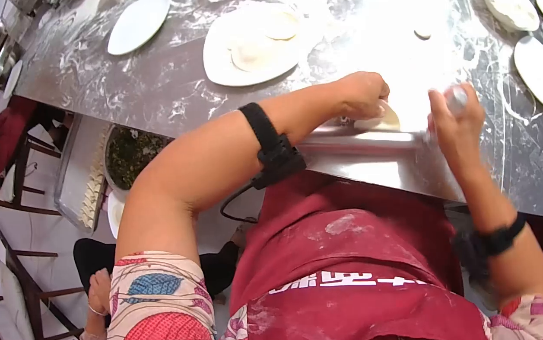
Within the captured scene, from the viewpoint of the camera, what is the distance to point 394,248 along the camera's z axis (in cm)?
32.1

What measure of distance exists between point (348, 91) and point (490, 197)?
22.4 centimetres

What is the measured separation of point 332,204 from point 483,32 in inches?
19.41

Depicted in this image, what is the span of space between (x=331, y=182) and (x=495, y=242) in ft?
0.906

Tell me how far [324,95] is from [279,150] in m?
0.077

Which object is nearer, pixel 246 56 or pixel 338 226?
pixel 338 226

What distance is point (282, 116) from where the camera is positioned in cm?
26.1

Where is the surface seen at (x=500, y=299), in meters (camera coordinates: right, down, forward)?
(0.293, 0.185, 0.222)

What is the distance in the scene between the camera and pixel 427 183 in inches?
14.12

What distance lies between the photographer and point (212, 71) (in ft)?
1.426

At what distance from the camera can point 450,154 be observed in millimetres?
271

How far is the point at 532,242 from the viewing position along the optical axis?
0.207m

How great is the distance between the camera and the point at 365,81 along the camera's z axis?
30.1 cm

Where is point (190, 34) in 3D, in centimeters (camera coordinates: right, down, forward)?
(-17.8, -26.9, 47.5)

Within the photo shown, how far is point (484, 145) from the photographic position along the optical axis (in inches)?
13.32

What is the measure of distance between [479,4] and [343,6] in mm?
348

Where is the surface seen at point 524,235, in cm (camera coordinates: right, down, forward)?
(31.8, 9.4, 21.6)

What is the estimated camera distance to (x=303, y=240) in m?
0.385

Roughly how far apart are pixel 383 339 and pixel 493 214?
0.684ft
